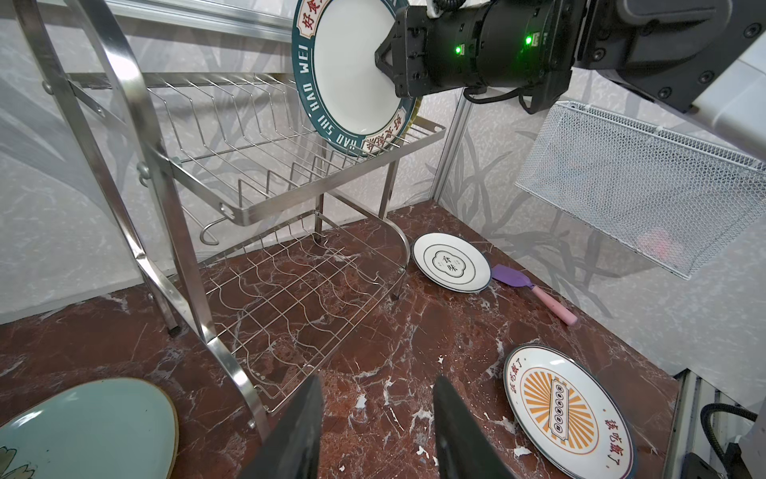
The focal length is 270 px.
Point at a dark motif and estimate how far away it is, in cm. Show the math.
Position in the image: (451, 262)
Opposite edges: (434, 256), (463, 271)
Apparent size = sqrt((463 - 434)^2 + (271 - 256)^2) = 33 px
Physical size: about 7.9 cm
Depth = focal length * physical size / apparent size = 270 * 7.9 / 33 = 64.6 cm
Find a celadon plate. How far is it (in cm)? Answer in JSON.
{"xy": [90, 428], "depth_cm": 31.2}
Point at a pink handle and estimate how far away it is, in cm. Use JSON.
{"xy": [542, 295], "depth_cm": 62.7}
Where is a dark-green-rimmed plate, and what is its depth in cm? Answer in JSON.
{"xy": [348, 70], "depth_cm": 30.7}
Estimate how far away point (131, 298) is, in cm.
45.0
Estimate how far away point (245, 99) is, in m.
0.46
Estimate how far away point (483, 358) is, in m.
0.50
